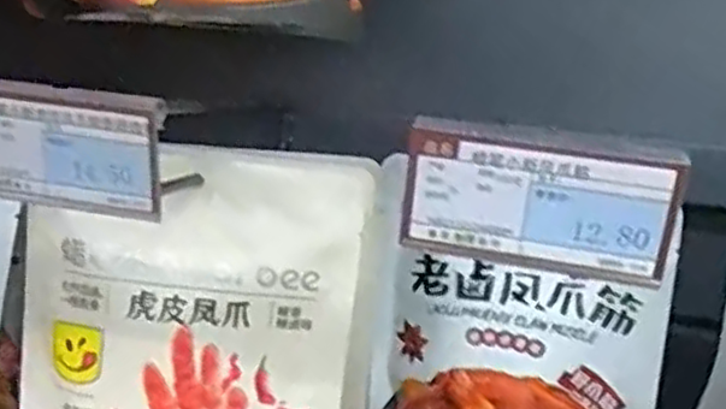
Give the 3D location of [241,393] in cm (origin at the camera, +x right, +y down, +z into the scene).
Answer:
(-6.1, 9.4, 41.0)

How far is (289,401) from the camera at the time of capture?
1.373 ft

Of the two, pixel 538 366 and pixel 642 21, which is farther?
pixel 642 21

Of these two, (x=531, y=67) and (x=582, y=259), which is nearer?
(x=582, y=259)

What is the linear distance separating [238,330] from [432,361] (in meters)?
0.127

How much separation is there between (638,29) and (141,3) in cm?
52.4

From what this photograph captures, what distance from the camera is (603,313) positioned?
0.448 metres

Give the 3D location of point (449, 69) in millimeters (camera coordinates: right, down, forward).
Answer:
(74, -116, 704)

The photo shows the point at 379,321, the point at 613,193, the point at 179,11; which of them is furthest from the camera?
the point at 379,321

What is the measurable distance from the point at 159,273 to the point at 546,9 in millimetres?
452

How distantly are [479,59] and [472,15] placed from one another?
0.041 meters

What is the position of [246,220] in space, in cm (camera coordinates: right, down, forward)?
(-5.8, 0.8, 40.8)

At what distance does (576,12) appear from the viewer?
2.360 ft

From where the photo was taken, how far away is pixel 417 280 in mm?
482

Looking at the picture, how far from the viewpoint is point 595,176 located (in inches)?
9.70

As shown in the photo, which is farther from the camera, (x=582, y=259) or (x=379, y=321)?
(x=379, y=321)

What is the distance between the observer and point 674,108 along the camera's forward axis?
0.768 m

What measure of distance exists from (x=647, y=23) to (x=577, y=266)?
540 millimetres

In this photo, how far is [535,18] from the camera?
0.712 metres

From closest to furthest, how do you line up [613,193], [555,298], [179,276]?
[613,193] < [179,276] < [555,298]

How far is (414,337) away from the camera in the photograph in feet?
1.596

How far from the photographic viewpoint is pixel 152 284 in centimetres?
39.9

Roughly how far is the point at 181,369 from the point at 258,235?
0.075 metres
